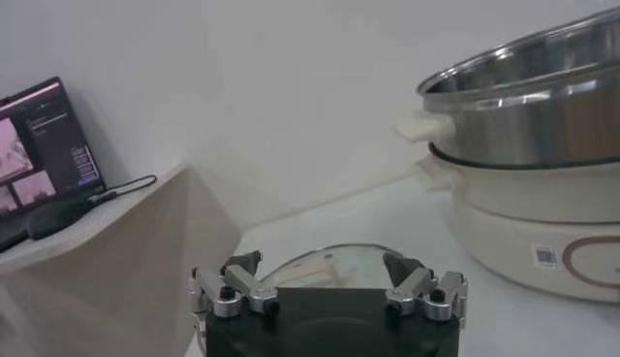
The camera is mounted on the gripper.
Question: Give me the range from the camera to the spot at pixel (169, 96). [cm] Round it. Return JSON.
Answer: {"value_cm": 68}

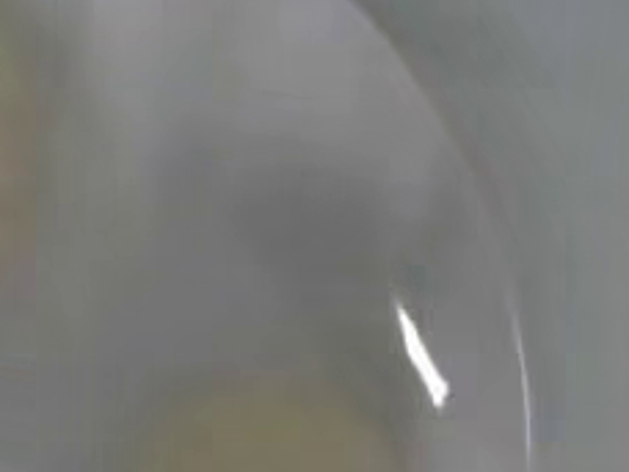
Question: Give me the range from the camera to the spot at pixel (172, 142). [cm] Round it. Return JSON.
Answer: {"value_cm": 23}

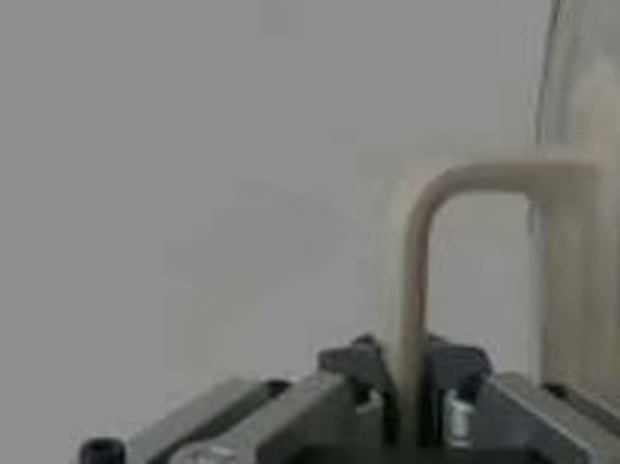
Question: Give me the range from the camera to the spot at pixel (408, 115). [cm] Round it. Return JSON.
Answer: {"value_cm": 51}

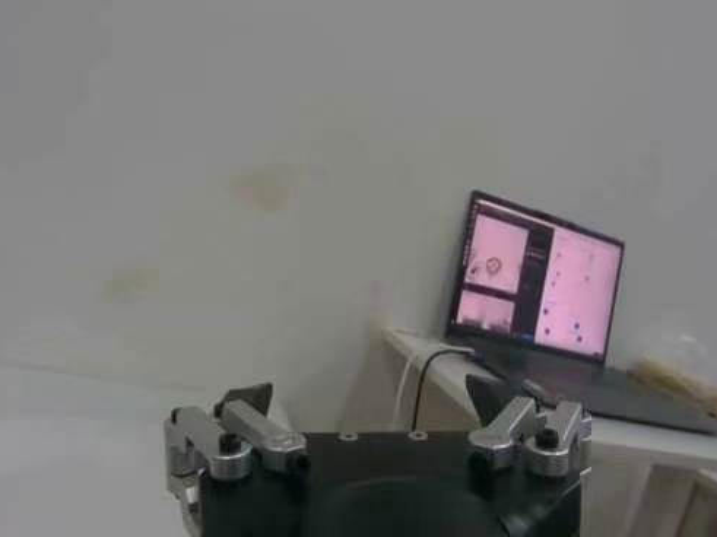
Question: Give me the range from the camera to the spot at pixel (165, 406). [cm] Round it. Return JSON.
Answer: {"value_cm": 64}

